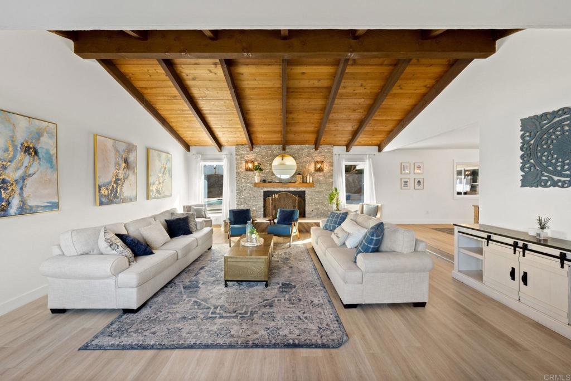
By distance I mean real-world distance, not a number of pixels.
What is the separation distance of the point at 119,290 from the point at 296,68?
4418 millimetres

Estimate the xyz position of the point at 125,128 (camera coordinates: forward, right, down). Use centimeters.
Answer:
(512, -319, -124)

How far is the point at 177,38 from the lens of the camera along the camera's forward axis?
12.5ft

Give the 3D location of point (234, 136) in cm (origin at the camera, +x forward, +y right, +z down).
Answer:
(774, -154, -163)

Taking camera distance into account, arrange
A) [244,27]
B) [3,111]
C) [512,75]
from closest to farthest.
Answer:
[244,27]
[3,111]
[512,75]

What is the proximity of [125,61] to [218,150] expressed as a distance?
4.01m

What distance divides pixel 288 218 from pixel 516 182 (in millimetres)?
4166

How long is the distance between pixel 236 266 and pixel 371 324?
5.94ft

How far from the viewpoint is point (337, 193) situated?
27.4 ft

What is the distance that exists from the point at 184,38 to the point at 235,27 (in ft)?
8.31

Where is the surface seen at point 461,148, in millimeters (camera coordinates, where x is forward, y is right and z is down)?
(8258, 5653, -1344)

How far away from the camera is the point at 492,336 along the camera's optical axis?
2412mm

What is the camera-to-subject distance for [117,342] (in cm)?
231

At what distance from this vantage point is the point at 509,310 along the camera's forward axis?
2887 millimetres

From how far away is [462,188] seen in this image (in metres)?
8.77

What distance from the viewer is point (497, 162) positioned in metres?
3.63

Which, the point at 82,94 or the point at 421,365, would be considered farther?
the point at 82,94

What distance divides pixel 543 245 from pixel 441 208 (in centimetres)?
671

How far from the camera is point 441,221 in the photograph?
8727mm

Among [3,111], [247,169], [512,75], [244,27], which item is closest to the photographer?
[244,27]

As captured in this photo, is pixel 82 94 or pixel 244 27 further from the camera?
pixel 82 94

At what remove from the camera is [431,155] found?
28.5ft

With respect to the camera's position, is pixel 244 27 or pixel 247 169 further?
pixel 247 169
